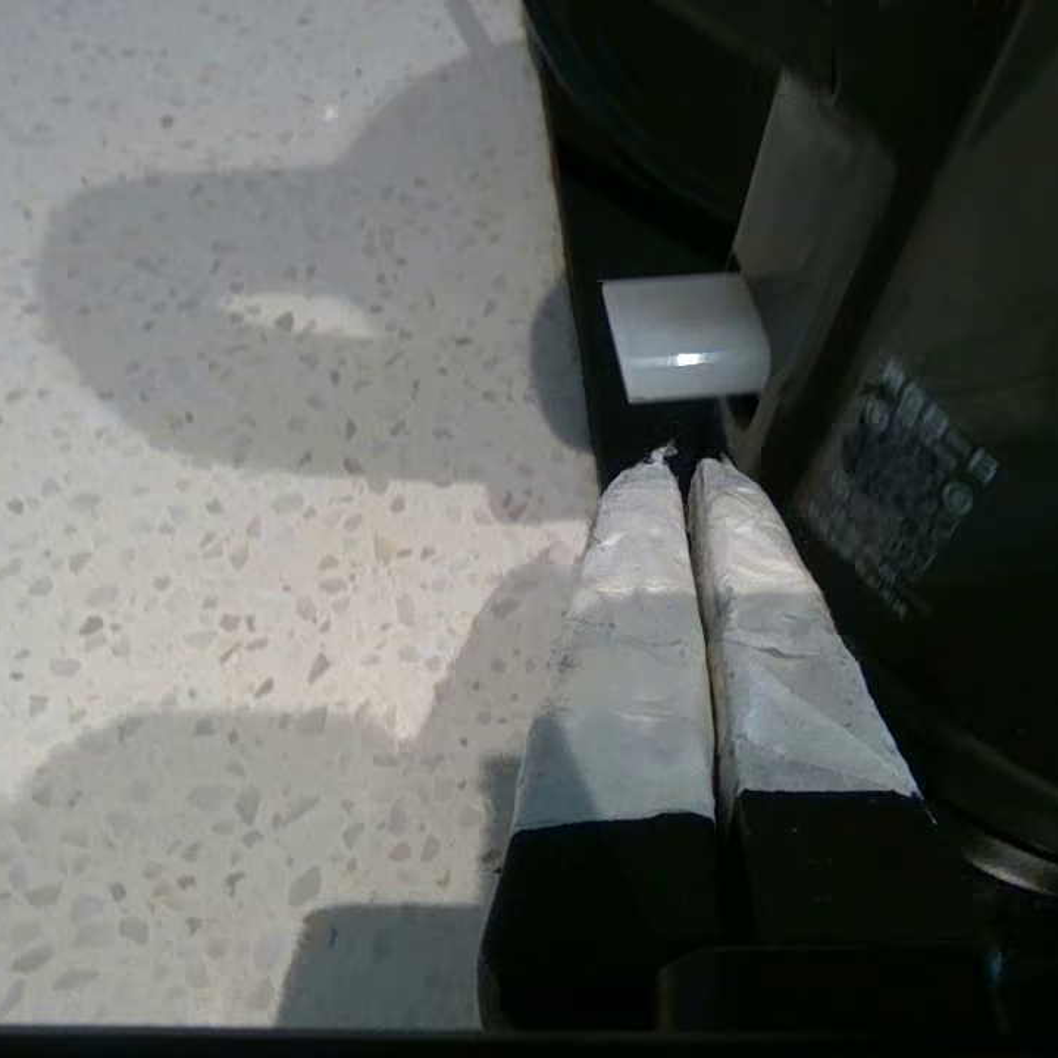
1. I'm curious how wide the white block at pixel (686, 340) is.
2.0 centimeters or so.
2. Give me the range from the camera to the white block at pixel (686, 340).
The depth is 12.1 centimeters.
